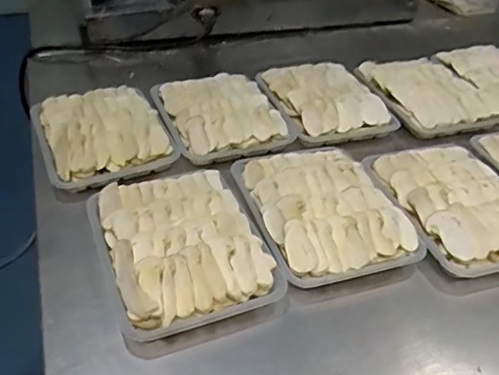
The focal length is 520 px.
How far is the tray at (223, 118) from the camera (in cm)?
63.2
